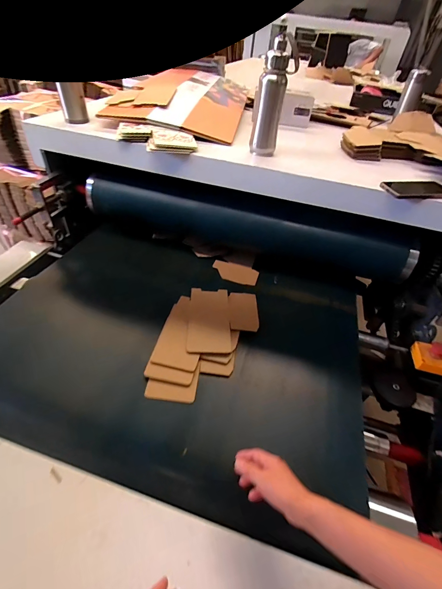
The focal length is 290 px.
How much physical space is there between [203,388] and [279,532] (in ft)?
1.006

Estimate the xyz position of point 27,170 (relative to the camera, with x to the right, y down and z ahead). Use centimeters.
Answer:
(-79.5, -51.0, 119.2)

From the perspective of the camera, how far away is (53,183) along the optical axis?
1.004 meters

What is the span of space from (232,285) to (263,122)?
1.572 ft

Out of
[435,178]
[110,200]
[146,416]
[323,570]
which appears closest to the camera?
[323,570]

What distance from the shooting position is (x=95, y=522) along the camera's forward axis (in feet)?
1.682

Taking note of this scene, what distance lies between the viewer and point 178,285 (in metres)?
0.943

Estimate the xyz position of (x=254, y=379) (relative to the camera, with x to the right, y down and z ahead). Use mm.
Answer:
(86, 214, 731)

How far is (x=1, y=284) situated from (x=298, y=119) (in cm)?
121.4

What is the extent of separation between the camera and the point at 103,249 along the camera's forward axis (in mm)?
1079

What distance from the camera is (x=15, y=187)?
3.598 feet

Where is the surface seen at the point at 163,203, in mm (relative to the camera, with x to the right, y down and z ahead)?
(-201, -319, 1014)

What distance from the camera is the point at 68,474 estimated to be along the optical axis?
560 mm

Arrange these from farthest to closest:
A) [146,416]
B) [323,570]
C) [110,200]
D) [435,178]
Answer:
[110,200], [435,178], [146,416], [323,570]

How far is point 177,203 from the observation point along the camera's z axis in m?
1.002

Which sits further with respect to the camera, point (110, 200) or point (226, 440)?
point (110, 200)

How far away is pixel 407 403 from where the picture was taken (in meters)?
0.720

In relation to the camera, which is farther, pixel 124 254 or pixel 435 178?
pixel 124 254

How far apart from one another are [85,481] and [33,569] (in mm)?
131

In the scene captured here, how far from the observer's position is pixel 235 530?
51.8 centimetres

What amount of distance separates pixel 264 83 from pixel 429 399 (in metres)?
0.914

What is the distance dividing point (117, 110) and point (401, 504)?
1.235m

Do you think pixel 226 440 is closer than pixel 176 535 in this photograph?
No
